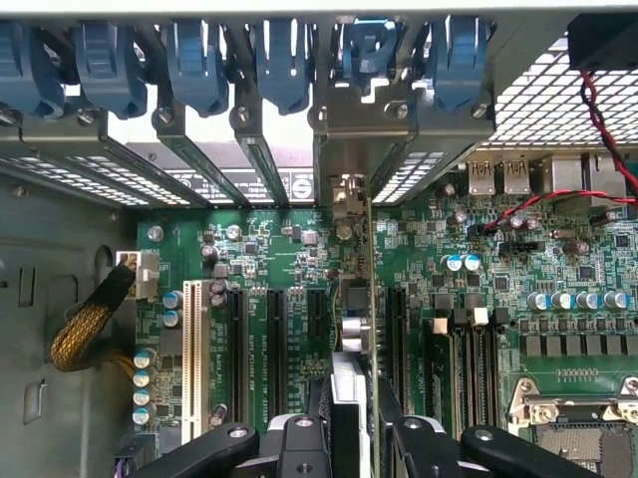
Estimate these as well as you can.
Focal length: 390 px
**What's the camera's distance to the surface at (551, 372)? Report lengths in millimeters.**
204 millimeters

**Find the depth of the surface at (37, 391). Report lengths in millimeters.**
145 millimeters

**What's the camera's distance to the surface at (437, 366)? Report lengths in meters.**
0.189 meters

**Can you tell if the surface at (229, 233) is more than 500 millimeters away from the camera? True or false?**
False

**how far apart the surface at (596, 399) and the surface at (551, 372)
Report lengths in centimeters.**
2.4 centimeters

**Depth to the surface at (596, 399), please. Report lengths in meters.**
0.198 meters

